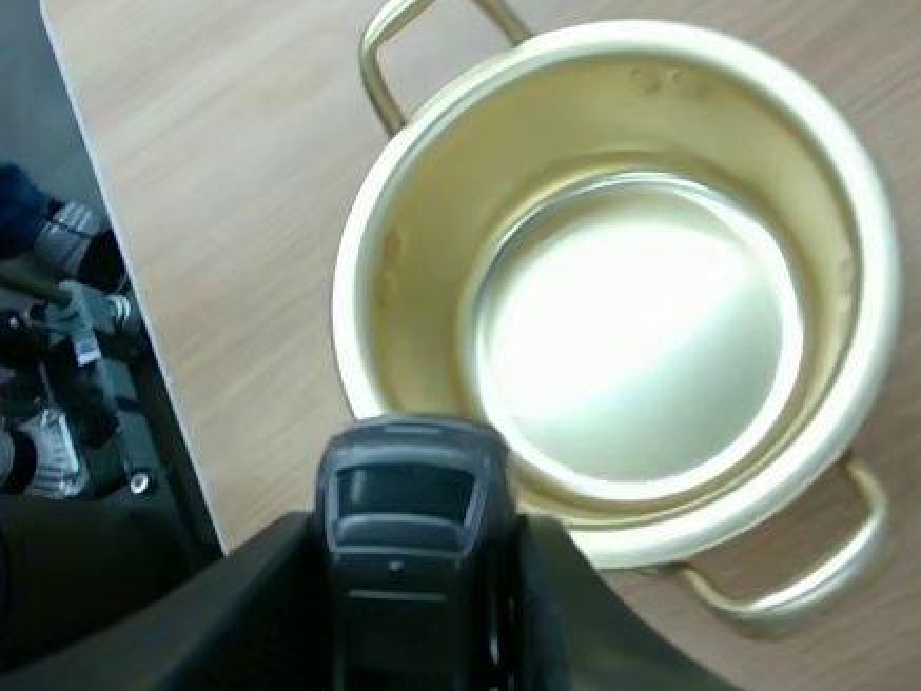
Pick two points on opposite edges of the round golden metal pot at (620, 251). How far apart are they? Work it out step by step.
Actual size ≈ 16.5 cm
Opposite edges: (335, 274), (894, 338)
Apparent size = √((894 - 335)² + (338 - 274)²) = 563 px
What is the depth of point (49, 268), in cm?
115.8
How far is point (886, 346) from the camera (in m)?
0.211
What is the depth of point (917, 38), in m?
0.299
